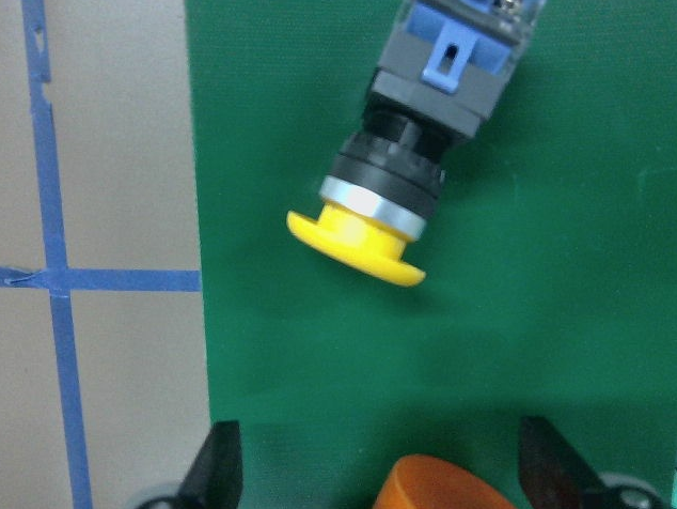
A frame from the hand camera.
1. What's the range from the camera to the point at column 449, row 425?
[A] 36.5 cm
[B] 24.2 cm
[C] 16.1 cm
[C] 16.1 cm
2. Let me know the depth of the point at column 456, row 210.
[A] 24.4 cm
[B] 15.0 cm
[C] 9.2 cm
[B] 15.0 cm
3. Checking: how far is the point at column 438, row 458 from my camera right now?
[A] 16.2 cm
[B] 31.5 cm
[A] 16.2 cm
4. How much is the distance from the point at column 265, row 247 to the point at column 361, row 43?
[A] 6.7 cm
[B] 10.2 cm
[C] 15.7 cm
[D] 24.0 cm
[A] 6.7 cm
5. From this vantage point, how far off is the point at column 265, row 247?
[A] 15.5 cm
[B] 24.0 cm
[A] 15.5 cm
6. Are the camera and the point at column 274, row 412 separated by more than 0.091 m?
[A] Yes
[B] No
[A] Yes
